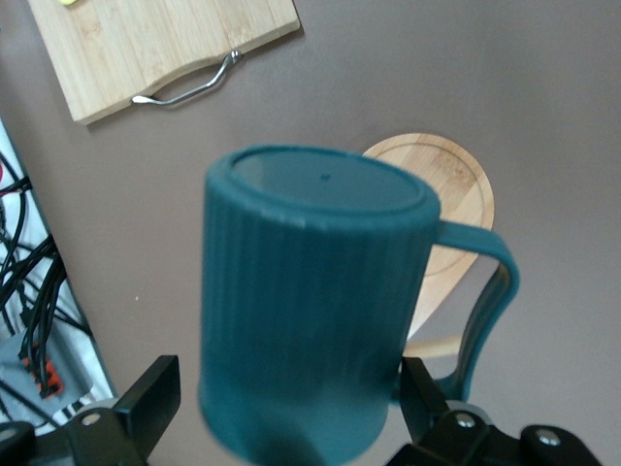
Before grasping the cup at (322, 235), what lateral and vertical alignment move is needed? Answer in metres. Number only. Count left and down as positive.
(-0.013, -0.068)
